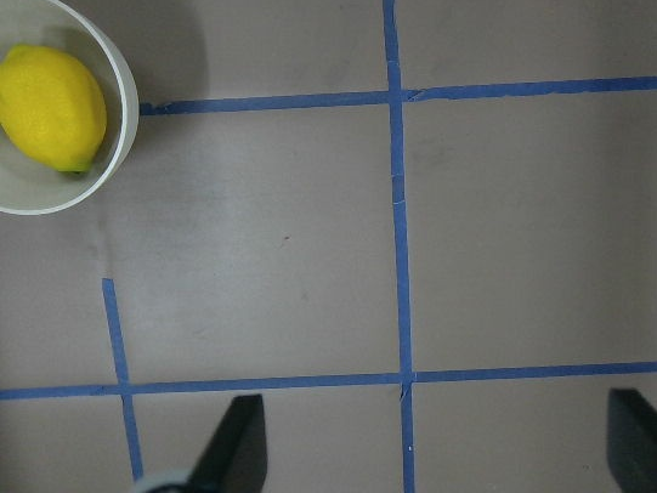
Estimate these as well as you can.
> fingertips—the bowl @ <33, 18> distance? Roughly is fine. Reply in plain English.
From the fingertips, the distance to the bowl @ <33, 18> comes to 42 cm.
